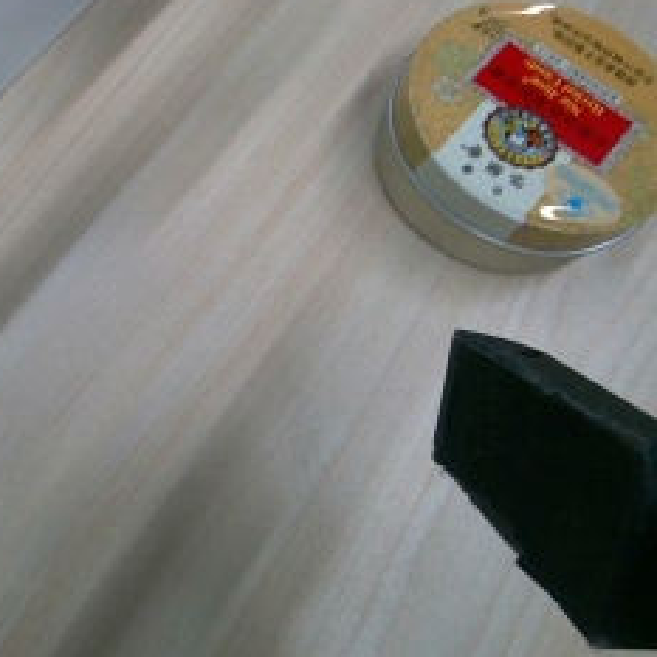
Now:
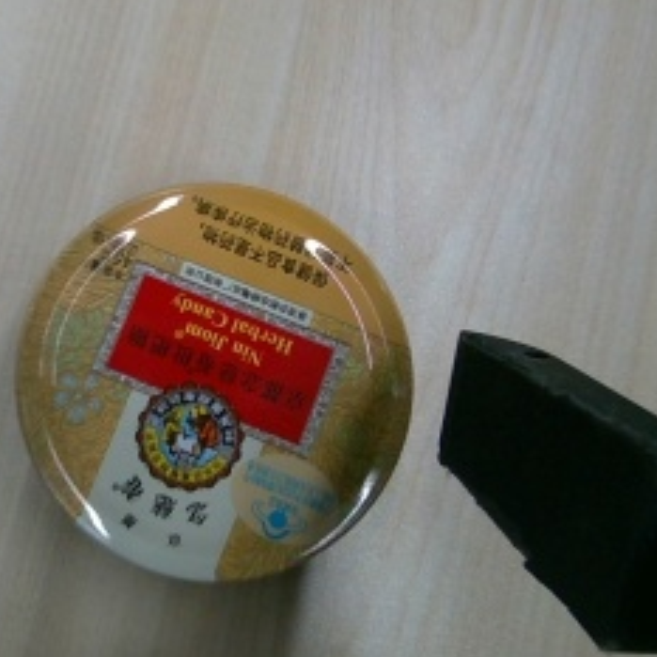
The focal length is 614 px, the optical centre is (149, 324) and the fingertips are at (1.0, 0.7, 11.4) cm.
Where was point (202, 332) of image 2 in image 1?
[541, 84]
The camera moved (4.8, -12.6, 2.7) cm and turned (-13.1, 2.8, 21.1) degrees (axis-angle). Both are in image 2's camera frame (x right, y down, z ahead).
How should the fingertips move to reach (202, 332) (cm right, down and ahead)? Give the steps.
In image 1: (541, 84)
Lens distortion: small
Without the rotation = (541, 84) rotated by (13.1, -2.8, -21.1) degrees = (404, -229)
Disparity in y = -229 − 332 = -561 px
Pixels from centre = -229 − 324 = -553 px
Depth = (focal length × move down − pixels from centre × move ahead) ÷ disparity = (614 × (-12.6) − (-553) × 2.7) ÷ (-561) = (-7736.4 − (-1493.1)) ÷ (-561) = -6243.3 ÷ (-561) = 11.1 cm
Right of the camera = (x − centre x) × depth ÷ focal length = (202 − 149) × 11.1 ÷ 614 = 1.0 cm
Down from the camera = (y − centre y) × depth ÷ focal length = (332 − 324) × 11.1 ÷ 614 = 0.1 cm
Offset = (right, down, depth) − fingertips = (1.0, 0.1, 11.1) − (1.0, 0.7, 11.4) = (0.0, -0.6, -0.3) cm
Is that point where the fingertips would close? yes
